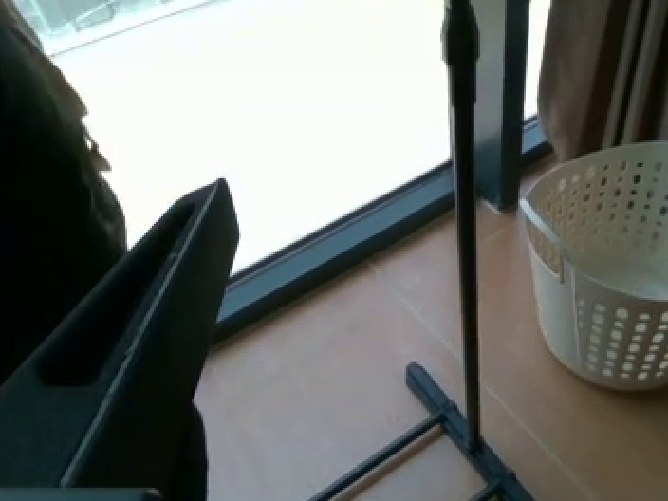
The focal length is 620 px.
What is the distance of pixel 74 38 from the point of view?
1.065m

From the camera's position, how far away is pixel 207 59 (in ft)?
3.926

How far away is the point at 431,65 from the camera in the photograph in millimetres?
1457

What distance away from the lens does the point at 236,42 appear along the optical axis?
3.955ft

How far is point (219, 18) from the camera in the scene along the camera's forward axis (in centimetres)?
116.1

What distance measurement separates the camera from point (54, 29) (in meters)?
1.043

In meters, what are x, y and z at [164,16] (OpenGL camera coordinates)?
(-0.293, 0.412, -1.114)

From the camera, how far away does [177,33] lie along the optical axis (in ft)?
3.746

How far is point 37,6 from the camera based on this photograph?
1010 millimetres

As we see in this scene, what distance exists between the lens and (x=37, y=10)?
1.011 meters

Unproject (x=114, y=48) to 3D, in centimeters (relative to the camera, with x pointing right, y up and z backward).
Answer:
(-37.1, 34.8, -110.5)
